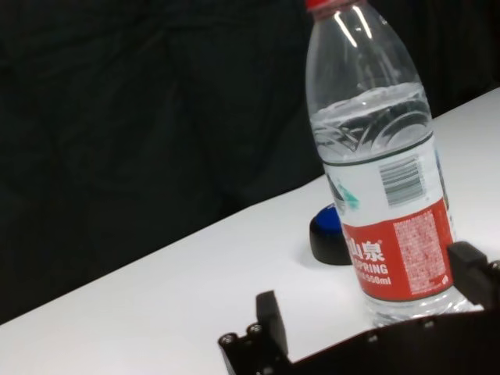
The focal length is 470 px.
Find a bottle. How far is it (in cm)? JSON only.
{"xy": [367, 101], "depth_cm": 24.2}
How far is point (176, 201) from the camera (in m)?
0.61
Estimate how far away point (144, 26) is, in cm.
55.1
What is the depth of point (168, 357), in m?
0.37
